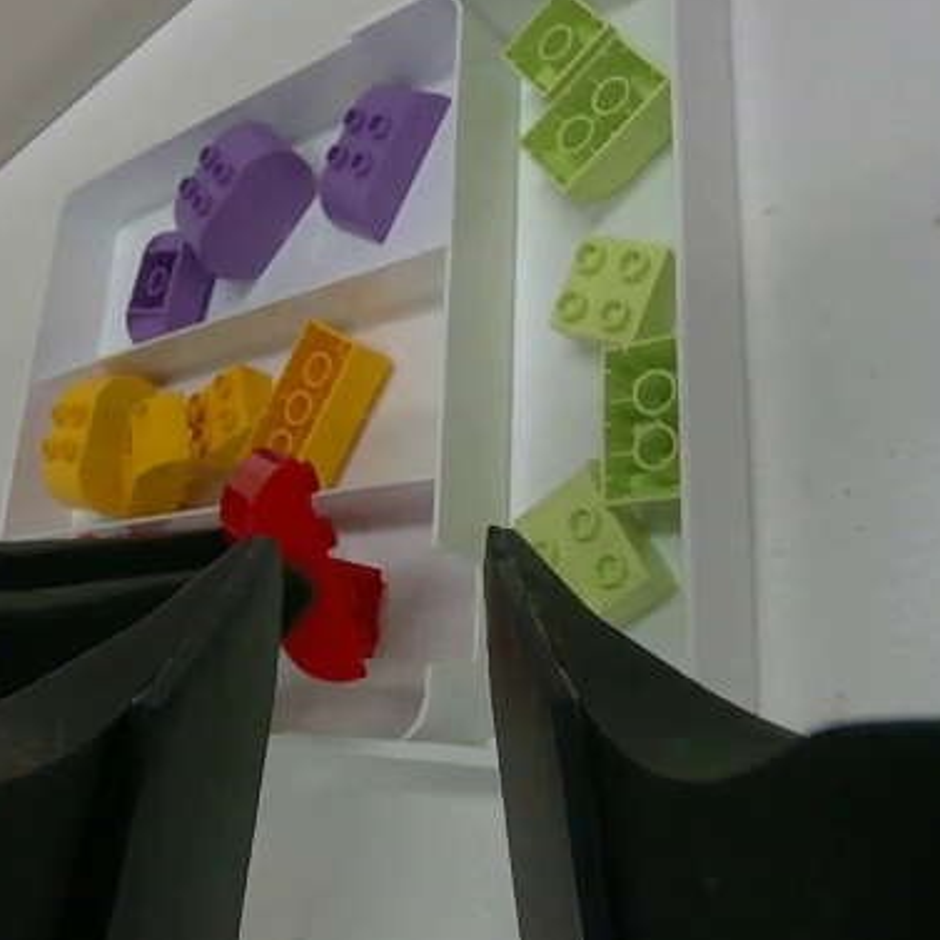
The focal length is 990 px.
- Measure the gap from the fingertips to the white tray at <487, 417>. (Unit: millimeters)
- ~174 millimeters.
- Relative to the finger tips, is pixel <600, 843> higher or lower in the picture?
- Lower.
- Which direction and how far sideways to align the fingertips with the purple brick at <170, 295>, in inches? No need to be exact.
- 4 inches to the left.
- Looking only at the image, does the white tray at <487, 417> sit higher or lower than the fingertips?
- Higher.
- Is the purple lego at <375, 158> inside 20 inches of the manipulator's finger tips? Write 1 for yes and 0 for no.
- 1
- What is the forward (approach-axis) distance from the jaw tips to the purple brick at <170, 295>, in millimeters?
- ~248 millimeters.
